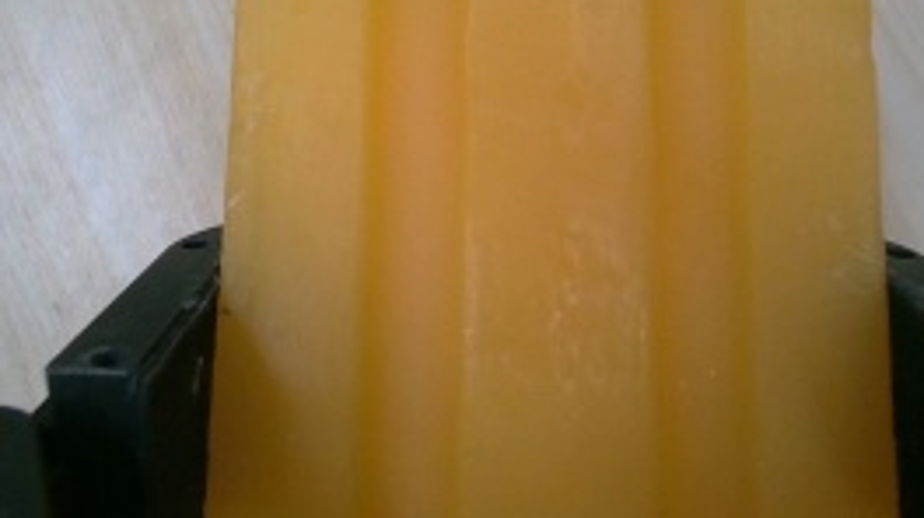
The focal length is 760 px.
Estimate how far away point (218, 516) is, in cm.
7.3
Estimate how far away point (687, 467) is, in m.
0.073
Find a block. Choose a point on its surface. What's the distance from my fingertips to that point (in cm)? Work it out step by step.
Where the fingertips would meet: pixel (517, 253), depth: about 11.2 cm
Block: pixel (558, 264), depth: about 7.4 cm
Forward = object depth - fingertip depth = 7.4 - 11.2 = -3.8 cm
Right of the fingertips: about 0.1 cm
Down from the fingertips: about -0.1 cm
Straight-line distance = sqrt(forward^2 + right^2 + down^2) = sqrt((-3.8)^2 + 0.1^2 + (-0.1)^2) = 3.8 cm
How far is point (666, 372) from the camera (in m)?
0.074
